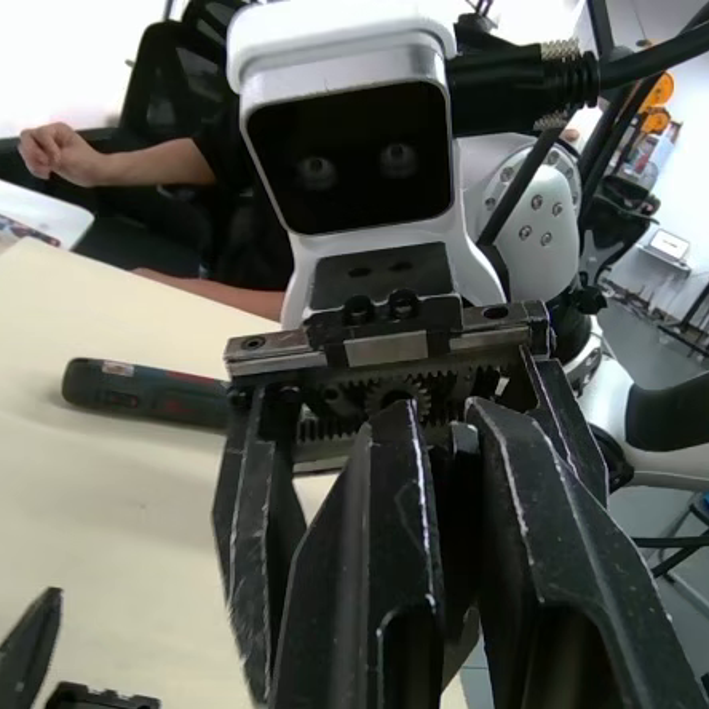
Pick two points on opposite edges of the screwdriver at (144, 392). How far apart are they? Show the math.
Real size ≈ 3.5 cm
Endpoints: (141, 417), (149, 367)
Apparent size = sqrt((149 - 141)^2 + (417 - 367)^2) = 51 px
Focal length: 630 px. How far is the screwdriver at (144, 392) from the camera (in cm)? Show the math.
Depth = focal length * real size / apparent size = 630 * 3.5 / 51 = 43.2 cm
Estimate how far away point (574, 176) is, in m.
0.224
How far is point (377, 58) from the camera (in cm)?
11.2
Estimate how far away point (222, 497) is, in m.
0.119
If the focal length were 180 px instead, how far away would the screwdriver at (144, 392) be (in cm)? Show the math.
Depth = focal length * real size / apparent size = 180 * 3.5 / 51 = 12.4 cm
